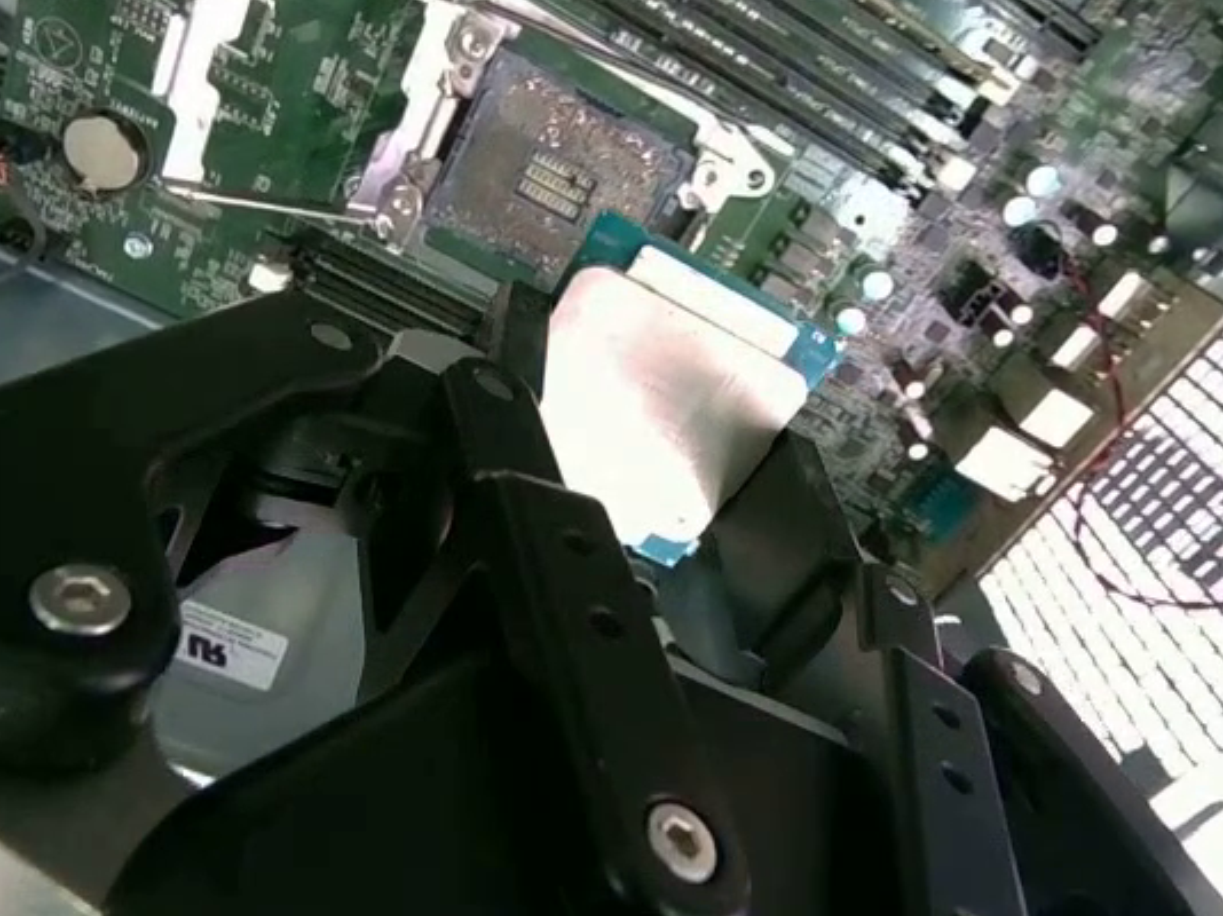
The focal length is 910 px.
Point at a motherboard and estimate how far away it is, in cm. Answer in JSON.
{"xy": [910, 122], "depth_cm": 23.7}
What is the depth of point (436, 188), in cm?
25.0
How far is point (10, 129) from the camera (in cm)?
24.2
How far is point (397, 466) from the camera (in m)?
0.110
